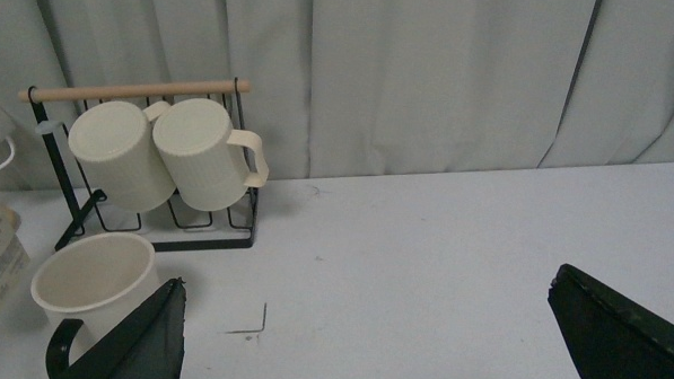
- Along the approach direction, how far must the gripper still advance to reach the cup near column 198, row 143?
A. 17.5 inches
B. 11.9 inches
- B.
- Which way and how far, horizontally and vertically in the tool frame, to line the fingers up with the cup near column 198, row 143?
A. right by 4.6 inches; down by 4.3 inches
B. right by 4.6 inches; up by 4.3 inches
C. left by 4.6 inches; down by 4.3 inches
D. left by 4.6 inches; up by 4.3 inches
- C.
